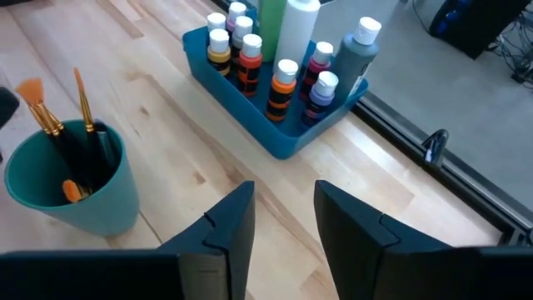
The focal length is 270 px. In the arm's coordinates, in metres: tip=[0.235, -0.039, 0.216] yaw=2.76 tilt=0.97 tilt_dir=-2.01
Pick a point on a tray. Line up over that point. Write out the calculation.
Tray: pixel (281, 137)
Spot straight below the gripper: (257, 283)
Gap right in the image: about 0.024 m
Gap up in the image: about 0.160 m
Image right, in the arm's axes = (cos(yaw), sin(yaw)) = (cos(2.76), sin(2.76)) = (-0.928, 0.372)
Image up, in the arm's axes = (-sin(yaw), cos(yaw)) = (-0.372, -0.928)
Move = gap right * image right + gap up * image up = 0.024 * (-0.928, 0.372) + 0.160 * (-0.372, -0.928) = (-0.082, -0.140) m
New position = tip + move = (0.235, -0.039) + (-0.082, -0.140) = (0.153, -0.179) m
Distance to move = sqrt((-0.082)^2 + (-0.140)^2) = 0.162 m
Lined up already (within 0.02 m)? 0.162 >= 0.02, so no
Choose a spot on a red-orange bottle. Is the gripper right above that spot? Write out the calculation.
Red-orange bottle: pixel (251, 57)
Spot straight below the gripper: (257, 283)
Gap right in the image: about -0.018 m
Gap up in the image: about 0.285 m
Image right, in the arm's axes = (cos(yaw), sin(yaw)) = (cos(2.76), sin(2.76)) = (-0.928, 0.372)
Image up, in the arm's axes = (-sin(yaw), cos(yaw)) = (-0.372, -0.928)
Move = gap right * image right + gap up * image up = -0.018 * (-0.928, 0.372) + 0.285 * (-0.372, -0.928) = (-0.089, -0.271) m
New position = tip + move = (0.235, -0.039) + (-0.089, -0.271) = (0.146, -0.310) m
Distance to move = sqrt((-0.089)^2 + (-0.271)^2) = 0.285 m
Lined up (within 0.02 m)? 0.285 >= 0.02, so no
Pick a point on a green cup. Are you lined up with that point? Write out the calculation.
Green cup: pixel (102, 215)
Spot straight below the gripper: (257, 283)
Gap right in the image: about -0.145 m
Gap up in the image: about 0.041 m
Image right, in the arm's axes = (cos(yaw), sin(yaw)) = (cos(2.76), sin(2.76)) = (-0.928, 0.372)
Image up, in the arm's axes = (-sin(yaw), cos(yaw)) = (-0.372, -0.928)
Move = gap right * image right + gap up * image up = -0.145 * (-0.928, 0.372) + 0.041 * (-0.372, -0.928) = (0.119, -0.092) m
New position = tip + move = (0.235, -0.039) + (0.119, -0.092) = (0.354, -0.131) m
Distance to move = sqrt(0.119^2 + (-0.092)^2) = 0.150 m
Lined up (within 0.02 m)? 0.150 >= 0.02, so no
